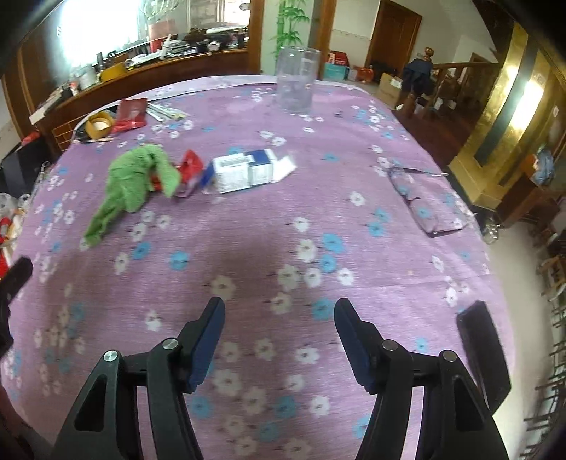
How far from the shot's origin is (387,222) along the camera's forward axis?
0.26m

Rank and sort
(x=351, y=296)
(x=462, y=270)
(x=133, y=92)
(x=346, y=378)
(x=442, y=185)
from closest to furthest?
(x=346, y=378)
(x=351, y=296)
(x=462, y=270)
(x=442, y=185)
(x=133, y=92)

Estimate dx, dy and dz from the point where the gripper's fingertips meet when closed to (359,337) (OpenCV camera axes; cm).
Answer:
(3.2, 0.1, -5.1)

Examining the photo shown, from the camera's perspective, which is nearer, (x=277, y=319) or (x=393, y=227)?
(x=277, y=319)

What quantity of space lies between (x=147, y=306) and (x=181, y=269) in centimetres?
5.4

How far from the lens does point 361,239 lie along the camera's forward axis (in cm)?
24.5

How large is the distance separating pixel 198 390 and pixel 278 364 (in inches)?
3.03

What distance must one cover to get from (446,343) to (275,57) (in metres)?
1.09

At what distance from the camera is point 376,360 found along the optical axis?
66mm

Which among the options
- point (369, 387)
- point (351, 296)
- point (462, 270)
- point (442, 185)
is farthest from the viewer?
point (442, 185)

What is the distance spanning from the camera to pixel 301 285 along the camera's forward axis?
211 millimetres

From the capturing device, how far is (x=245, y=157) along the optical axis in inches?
10.11

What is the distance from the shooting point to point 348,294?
0.21 m

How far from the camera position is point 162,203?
0.25 metres

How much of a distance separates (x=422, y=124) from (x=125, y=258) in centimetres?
303.0

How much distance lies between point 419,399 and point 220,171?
1.125 ft

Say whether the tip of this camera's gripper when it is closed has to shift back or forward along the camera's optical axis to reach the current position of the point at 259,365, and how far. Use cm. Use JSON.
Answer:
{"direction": "forward", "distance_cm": 3.9}

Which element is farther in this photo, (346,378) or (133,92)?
(133,92)

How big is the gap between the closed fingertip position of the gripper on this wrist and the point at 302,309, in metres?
0.08

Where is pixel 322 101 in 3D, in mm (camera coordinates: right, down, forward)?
(109, -359, 453)

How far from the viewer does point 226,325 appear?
0.18 meters

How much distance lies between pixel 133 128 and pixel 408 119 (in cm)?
288.6

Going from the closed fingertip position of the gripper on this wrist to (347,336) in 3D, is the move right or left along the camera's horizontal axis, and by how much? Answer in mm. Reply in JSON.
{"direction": "right", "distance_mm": 30}

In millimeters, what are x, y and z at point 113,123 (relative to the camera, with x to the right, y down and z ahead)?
(-396, -289, 340)

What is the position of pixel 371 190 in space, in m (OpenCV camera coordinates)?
(0.135, -0.080, 0.293)

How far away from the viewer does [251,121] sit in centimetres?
37.1
